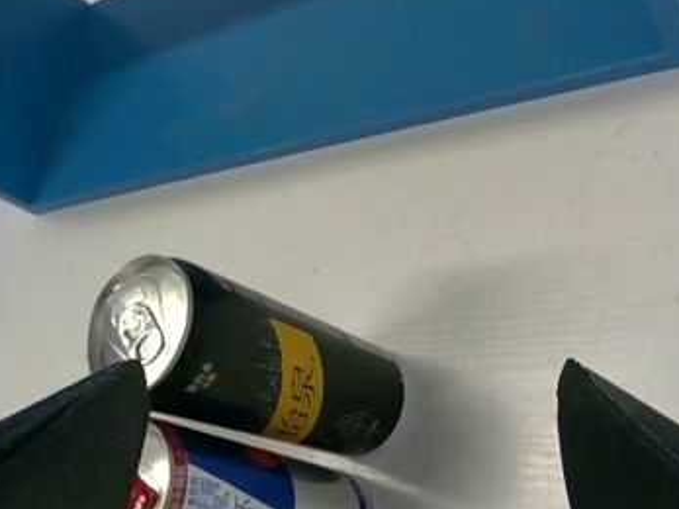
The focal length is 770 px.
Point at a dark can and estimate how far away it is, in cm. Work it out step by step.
Position in the image: (231, 359)
Edges: (220, 425), (275, 301)
Apparent size = sqrt((275 - 220)^2 + (425 - 301)^2) = 136 px
True size: about 5.2 cm
Depth = focal length * true size / apparent size = 770 * 5.2 / 136 = 29.4 cm
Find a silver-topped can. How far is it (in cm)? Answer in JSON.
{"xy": [218, 506], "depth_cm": 27.7}
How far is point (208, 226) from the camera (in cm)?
50.1
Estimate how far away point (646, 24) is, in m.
0.363
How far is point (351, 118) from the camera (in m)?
0.450
